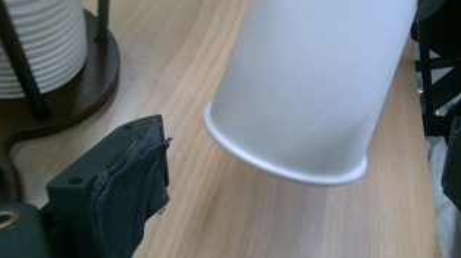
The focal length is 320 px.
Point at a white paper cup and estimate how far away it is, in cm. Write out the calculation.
Position in the image: (291, 115)
Opposite edges: (242, 25), (393, 74)
Apparent span = sqrt((393 - 242)^2 + (74 - 25)^2) = 159 px
Actual span ≈ 5.5 cm
Distance = focal length * actual span / apparent span = 320 * 5.5 / 159 = 11.1 cm
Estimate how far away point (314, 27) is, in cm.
9.7
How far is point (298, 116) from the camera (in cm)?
10.4
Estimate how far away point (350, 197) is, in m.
0.24
